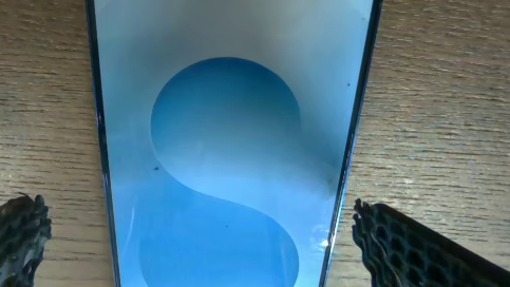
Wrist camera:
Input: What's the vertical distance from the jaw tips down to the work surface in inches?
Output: Approx. 1.0 inches.
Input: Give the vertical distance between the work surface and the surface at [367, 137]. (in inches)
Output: Approx. 0.0 inches.
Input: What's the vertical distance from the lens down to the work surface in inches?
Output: Approx. 4.0 inches.
